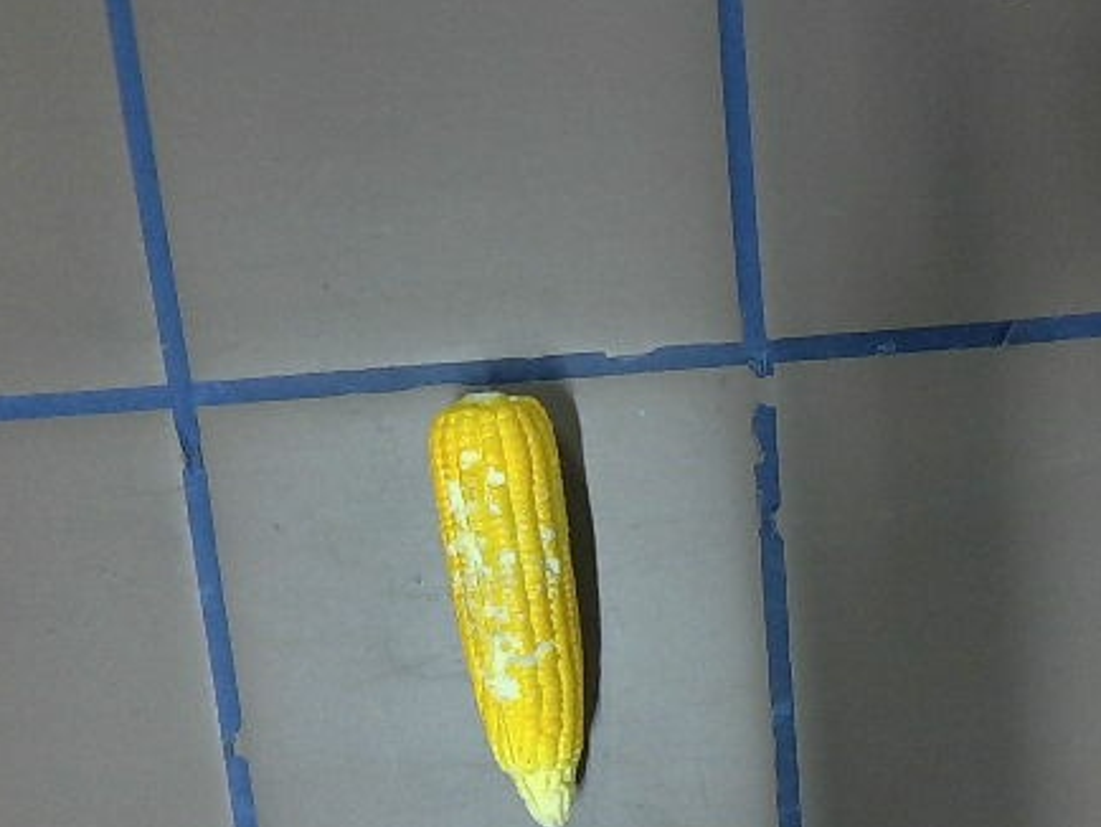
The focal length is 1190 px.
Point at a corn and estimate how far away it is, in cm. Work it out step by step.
Pixel: (493, 455)
Endpoints: (458, 620), (573, 601)
Size in pixels = sqrt((573 - 458)**2 + (620 - 601)**2) = 117 px
Physical size ~ 4.4 cm
Depth = focal length * physical size / size in pixels = 1190 * 4.4 / 117 = 44.8 cm
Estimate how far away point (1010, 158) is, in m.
0.462
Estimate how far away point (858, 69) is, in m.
0.455
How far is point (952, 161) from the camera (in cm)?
46.2
